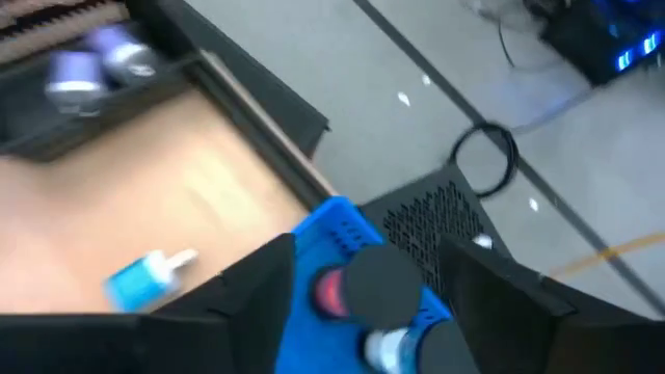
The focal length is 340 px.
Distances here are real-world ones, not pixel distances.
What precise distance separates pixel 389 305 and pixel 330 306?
0.071m

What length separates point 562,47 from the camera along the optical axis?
172.6 centimetres

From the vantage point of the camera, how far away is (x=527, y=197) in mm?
1399

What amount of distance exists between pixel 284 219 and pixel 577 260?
4.989 ft

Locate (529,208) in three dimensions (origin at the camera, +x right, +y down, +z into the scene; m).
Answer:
(0.807, 0.084, 1.385)

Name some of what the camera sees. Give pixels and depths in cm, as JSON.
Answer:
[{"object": "round black disc", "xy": [379, 283], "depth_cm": 17.5}]

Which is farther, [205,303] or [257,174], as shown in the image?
[257,174]

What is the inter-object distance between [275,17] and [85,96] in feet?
4.087

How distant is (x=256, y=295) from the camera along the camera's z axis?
69mm

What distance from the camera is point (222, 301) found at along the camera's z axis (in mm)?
62

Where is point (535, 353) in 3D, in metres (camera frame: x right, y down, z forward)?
(0.038, 0.031, 0.063)

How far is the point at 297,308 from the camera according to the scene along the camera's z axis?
10.08 inches

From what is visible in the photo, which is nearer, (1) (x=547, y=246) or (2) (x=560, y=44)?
(1) (x=547, y=246)

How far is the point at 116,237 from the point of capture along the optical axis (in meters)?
0.241

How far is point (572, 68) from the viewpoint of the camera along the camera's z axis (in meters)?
1.725

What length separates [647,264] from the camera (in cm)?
143.7

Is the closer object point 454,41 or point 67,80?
point 67,80

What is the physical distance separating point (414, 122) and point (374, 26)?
47.0 centimetres
